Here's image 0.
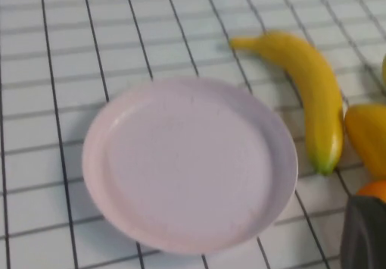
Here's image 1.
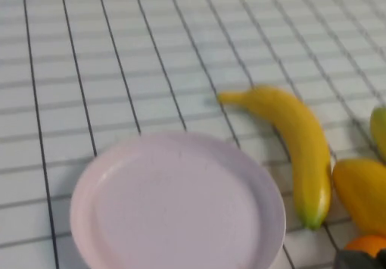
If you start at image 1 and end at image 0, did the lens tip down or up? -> Down.
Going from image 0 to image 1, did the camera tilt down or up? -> Up.
